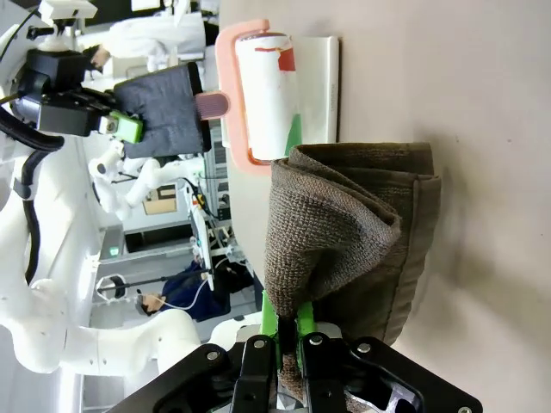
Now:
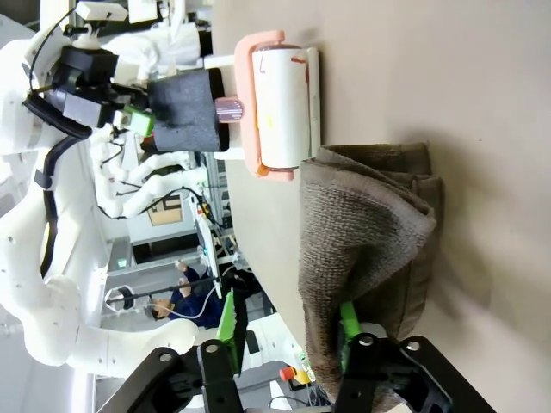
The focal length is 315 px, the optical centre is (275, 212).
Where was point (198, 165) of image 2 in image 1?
[195, 155]
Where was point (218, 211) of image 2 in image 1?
[213, 202]
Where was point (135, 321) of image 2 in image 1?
[126, 310]
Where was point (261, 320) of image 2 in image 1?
[255, 315]
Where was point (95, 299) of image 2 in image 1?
[86, 287]
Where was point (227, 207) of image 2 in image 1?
[223, 199]
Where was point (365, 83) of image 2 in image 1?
[388, 75]
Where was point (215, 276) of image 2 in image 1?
[208, 268]
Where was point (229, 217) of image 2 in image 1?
[225, 209]
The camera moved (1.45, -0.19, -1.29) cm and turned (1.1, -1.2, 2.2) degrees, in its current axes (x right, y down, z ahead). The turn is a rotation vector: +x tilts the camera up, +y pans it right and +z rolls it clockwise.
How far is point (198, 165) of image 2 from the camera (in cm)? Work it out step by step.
Match in image 1: (195, 155)
Lens distortion: small
Corrected for the turn = (195, 155) rotated by (-1.1, 1.2, -2.2) degrees = (200, 164)
Disparity in x = 200 − 198 = 2 px, too small to triangulate
Depth by eye ≈ 222.4 cm
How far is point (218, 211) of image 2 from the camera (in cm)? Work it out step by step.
Match in image 1: (213, 202)
Lens distortion: small
Corrected for the turn = (213, 202) rotated by (-1.1, 1.2, -2.2) degrees = (220, 210)
Disparity in x = 220 − 218 = 2 px, too small to triangulate
Depth by eye ≈ 212.3 cm
